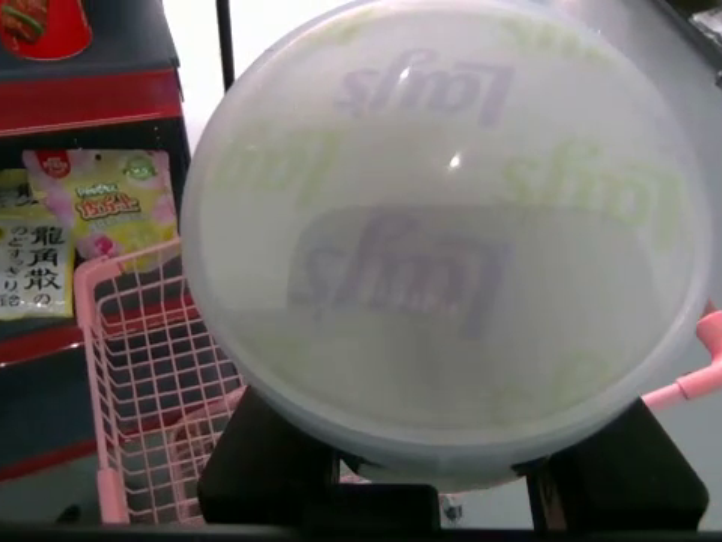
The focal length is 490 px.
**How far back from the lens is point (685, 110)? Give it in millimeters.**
2143mm

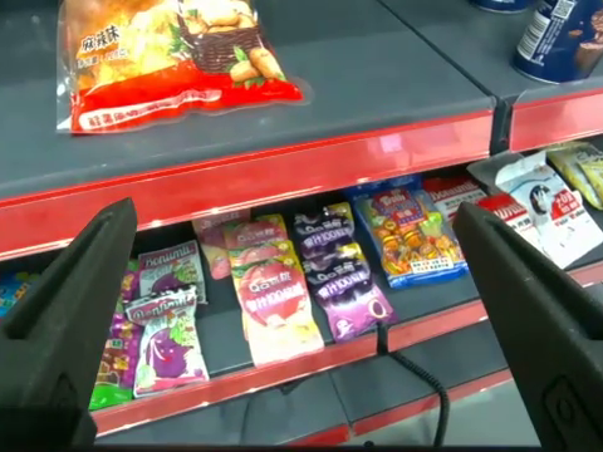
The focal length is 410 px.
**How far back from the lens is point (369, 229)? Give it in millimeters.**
765mm

